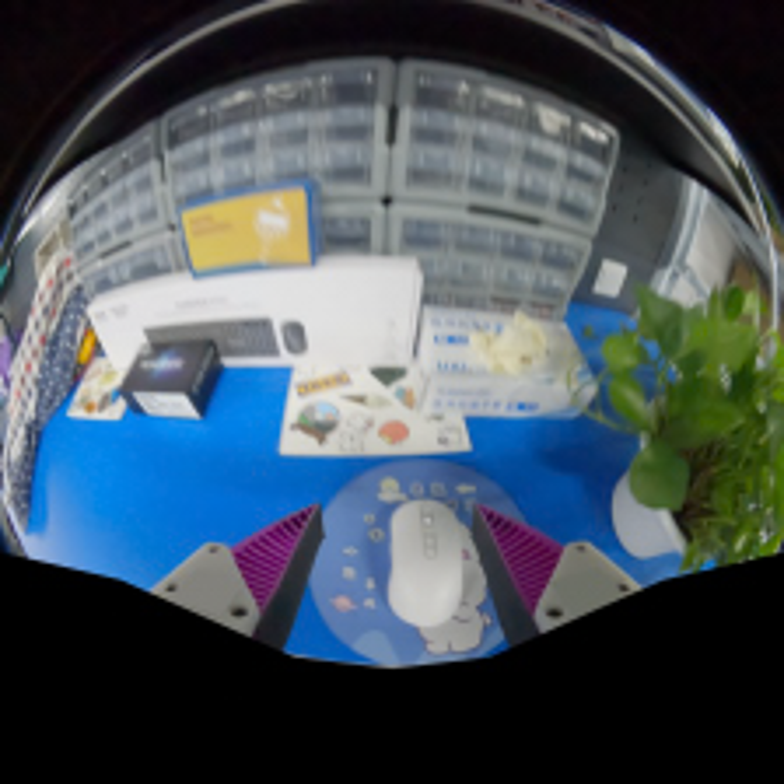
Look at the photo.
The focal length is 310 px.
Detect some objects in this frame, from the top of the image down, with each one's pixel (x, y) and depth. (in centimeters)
yellow box: [274, 225]; 24.8 cm
clear plastic drawer cabinet: [348, 229]; 31.6 cm
clear plastic drawer cabinet: [488, 264]; 35.6 cm
crumpled white glove: [523, 341]; 30.6 cm
small black box: [166, 379]; 30.0 cm
blue and white box: [561, 383]; 31.1 cm
sticker sheet: [330, 411]; 34.8 cm
round blue mouse pad: [348, 572]; 23.1 cm
white computer mouse: [425, 586]; 20.9 cm

